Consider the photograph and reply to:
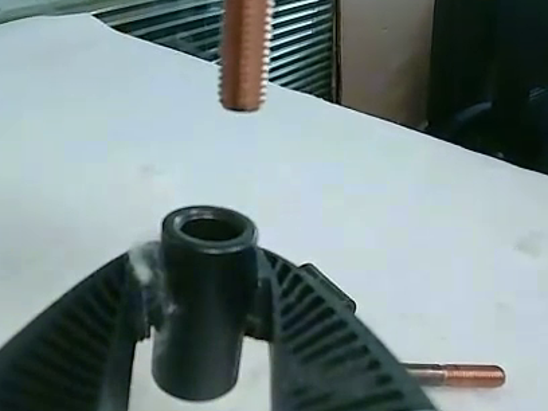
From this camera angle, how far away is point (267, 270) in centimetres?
12.2

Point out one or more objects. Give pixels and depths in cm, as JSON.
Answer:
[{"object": "black sleeve", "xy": [206, 312], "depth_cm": 11.6}]

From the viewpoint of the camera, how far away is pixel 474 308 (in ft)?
1.074

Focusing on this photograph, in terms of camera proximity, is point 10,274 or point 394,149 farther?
point 394,149

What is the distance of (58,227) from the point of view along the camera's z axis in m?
0.364

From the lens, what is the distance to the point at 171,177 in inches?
16.57

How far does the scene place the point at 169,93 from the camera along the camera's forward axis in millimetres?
548

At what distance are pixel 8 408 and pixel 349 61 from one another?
117.8cm

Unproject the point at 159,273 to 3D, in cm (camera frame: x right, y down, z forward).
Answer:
(-2.2, 1.3, 11.6)

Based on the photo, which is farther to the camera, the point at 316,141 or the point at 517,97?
the point at 517,97

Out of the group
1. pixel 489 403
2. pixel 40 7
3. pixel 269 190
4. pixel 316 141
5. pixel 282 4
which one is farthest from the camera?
pixel 282 4

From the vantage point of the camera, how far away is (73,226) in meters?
0.367

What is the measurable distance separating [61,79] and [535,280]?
43.6cm

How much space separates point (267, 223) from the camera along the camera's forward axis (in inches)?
14.99

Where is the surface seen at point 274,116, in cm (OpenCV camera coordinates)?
(0.1, -7.6, 51.5)

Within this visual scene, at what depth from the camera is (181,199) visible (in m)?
0.400

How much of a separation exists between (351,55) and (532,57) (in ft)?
2.152

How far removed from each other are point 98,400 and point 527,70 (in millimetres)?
586
